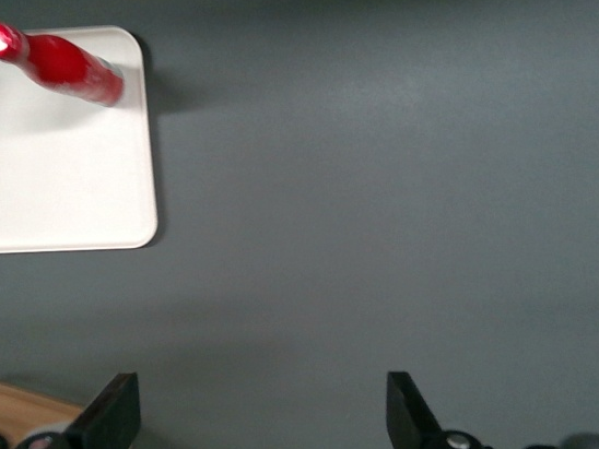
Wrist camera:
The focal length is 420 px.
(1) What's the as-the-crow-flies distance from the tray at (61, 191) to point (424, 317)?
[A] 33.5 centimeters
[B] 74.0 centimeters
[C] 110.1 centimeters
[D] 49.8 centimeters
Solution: D
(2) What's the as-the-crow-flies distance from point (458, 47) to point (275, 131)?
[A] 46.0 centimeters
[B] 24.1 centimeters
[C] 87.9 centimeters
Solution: B
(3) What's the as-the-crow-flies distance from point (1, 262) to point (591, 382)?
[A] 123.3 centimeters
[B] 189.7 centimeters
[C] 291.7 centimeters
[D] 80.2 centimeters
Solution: D
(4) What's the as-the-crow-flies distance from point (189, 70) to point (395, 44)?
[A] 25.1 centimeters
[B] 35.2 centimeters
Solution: A
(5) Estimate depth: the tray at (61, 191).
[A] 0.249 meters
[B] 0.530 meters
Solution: B
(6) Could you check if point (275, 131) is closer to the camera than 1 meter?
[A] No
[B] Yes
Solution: B
